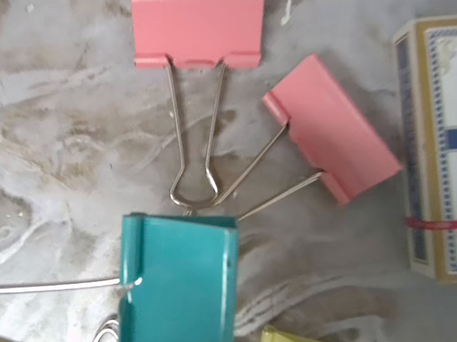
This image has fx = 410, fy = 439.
Swinging the camera to the right, is the pink clip at column 341, row 146 lost from view later or earlier than the middle of the current shot?
later
In this photo, which edge of the pink clip at column 341, row 146 faces toward the teal clip at column 178, row 270: left or right?
left
